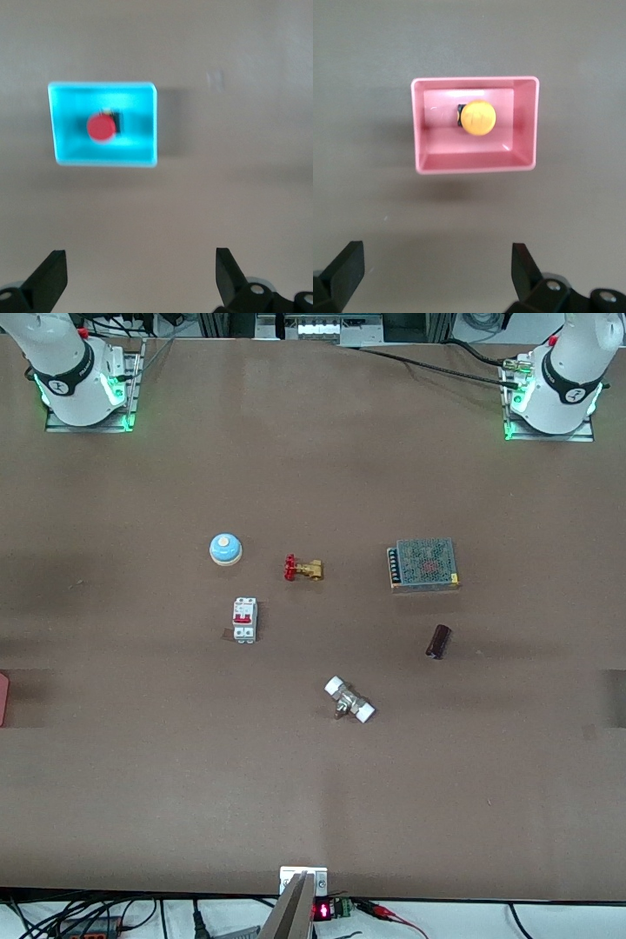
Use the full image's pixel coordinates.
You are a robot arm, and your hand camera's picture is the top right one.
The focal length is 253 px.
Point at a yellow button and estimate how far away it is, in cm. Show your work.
Pixel: (478, 117)
Edge pixels: (459, 118), (496, 118)
Span in pixels = 496 - 459 = 37 px
Real span ~ 3.9 cm
Depth = focal length * real span / span in pixels = 253 * 3.9 / 37 = 26.7 cm
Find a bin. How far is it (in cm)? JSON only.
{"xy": [527, 124], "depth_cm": 32.3}
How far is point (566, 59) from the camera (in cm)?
35.2
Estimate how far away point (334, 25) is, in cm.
32.0
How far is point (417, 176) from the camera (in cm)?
37.1
